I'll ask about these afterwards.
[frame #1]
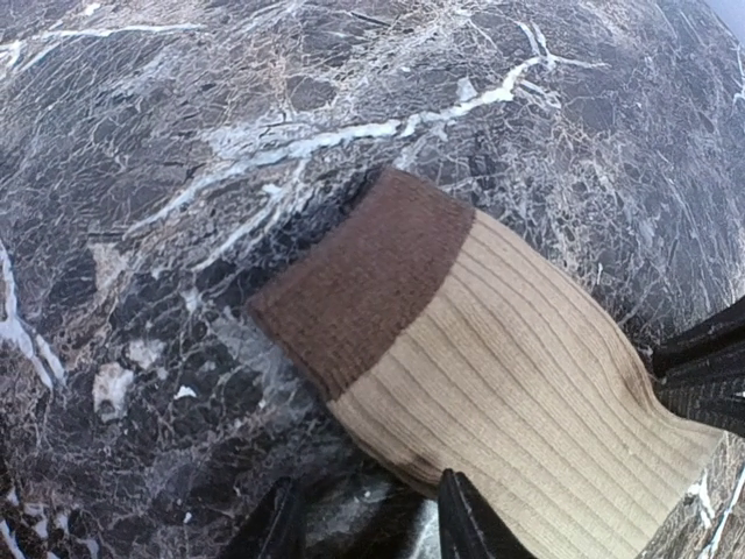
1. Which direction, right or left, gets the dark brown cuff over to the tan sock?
right
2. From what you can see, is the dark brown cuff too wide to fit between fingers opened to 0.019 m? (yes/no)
Yes
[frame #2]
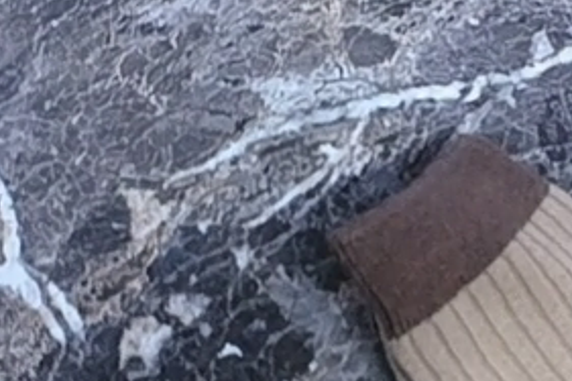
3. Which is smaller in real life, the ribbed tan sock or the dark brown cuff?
dark brown cuff
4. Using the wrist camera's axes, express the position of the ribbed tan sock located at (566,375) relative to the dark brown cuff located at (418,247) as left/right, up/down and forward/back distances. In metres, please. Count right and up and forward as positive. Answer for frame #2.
(0.040, -0.035, 0.009)
